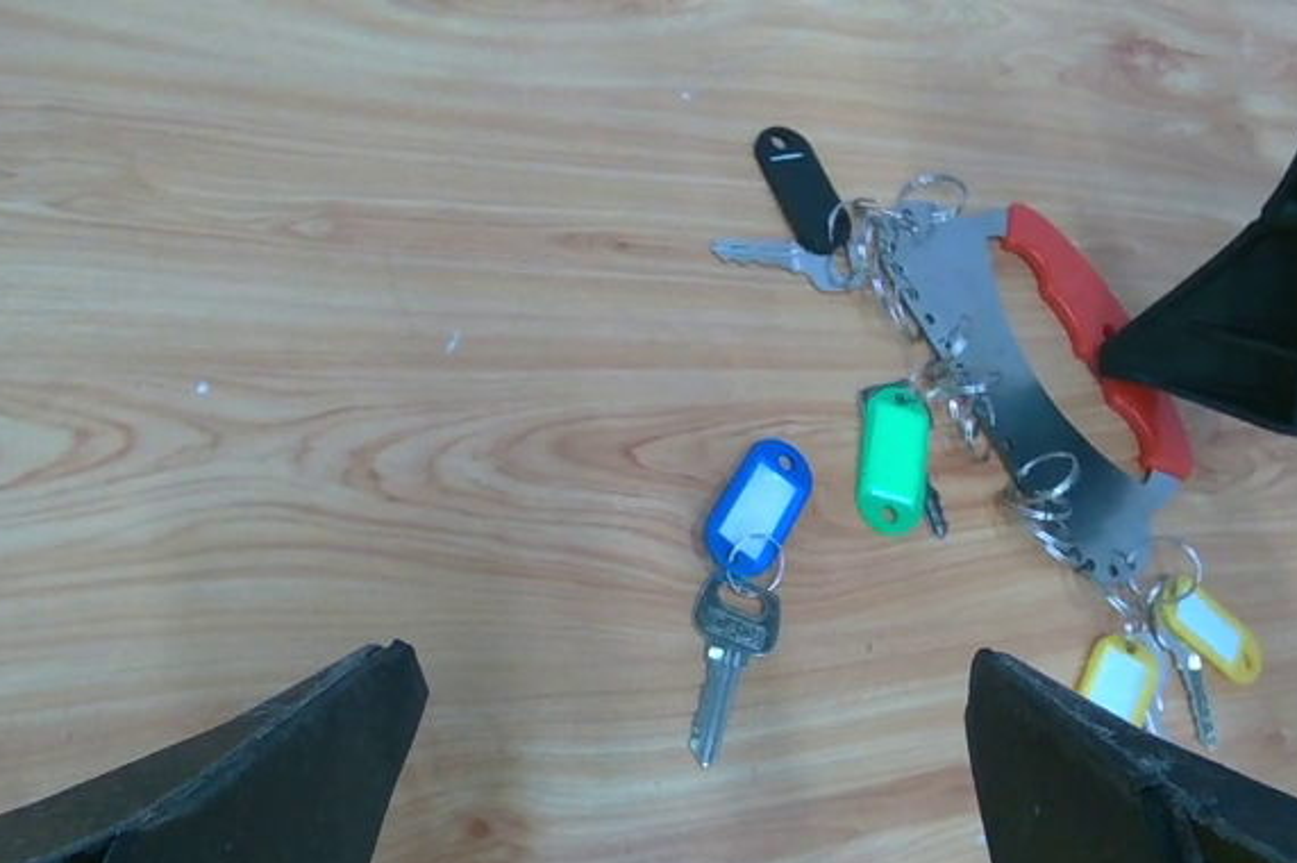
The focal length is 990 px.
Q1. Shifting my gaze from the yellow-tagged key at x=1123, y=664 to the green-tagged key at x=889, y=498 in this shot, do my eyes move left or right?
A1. left

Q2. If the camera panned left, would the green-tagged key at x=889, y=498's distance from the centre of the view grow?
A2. yes

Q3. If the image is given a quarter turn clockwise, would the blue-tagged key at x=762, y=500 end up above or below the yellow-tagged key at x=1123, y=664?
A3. above

